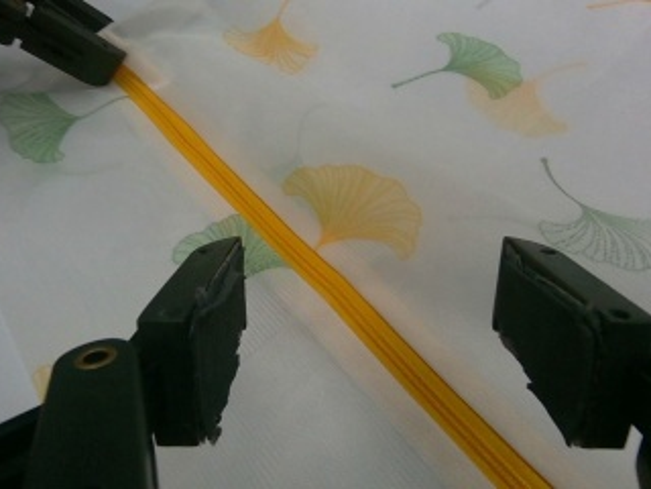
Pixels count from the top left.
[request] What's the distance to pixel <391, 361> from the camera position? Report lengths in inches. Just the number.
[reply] 6.0
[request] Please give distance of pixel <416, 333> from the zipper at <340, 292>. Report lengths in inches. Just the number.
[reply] 1.2
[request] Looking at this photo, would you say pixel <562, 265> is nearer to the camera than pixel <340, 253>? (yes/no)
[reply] yes
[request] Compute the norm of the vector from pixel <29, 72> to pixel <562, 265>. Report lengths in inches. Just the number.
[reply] 11.2
